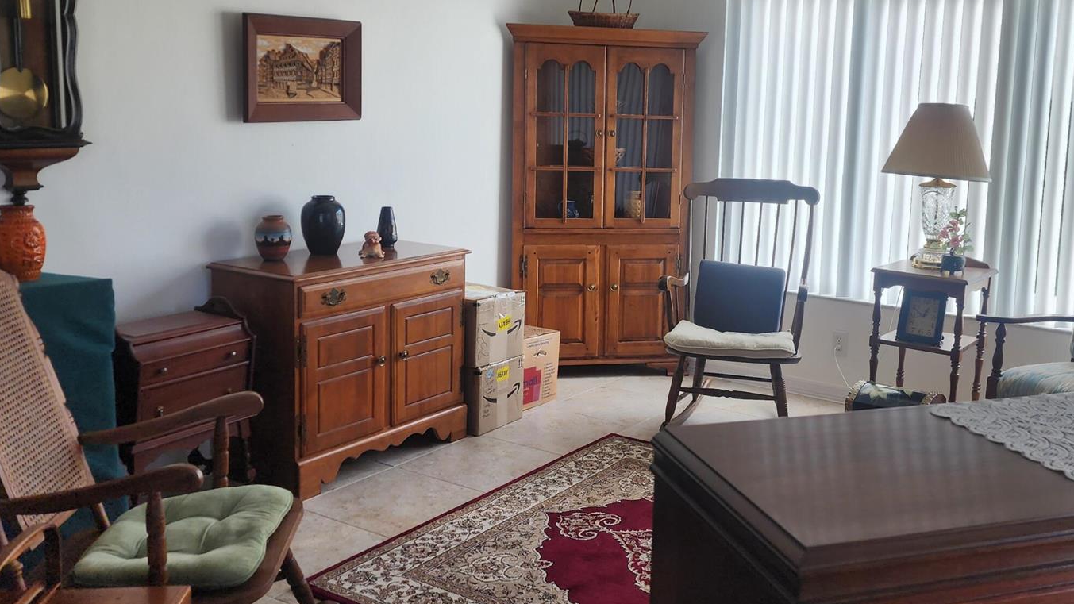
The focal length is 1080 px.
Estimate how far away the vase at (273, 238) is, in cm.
381.7
